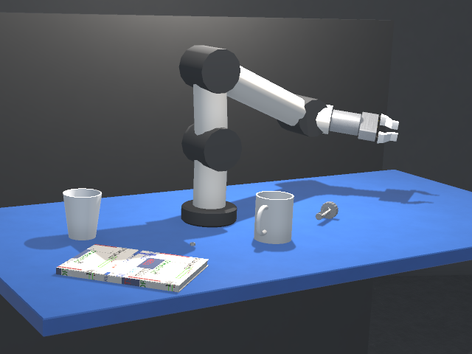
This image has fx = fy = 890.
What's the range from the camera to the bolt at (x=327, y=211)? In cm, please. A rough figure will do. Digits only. 200
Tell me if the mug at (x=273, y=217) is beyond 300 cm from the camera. No
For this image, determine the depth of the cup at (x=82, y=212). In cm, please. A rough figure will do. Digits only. 176
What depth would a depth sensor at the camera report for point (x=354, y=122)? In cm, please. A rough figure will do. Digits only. 219
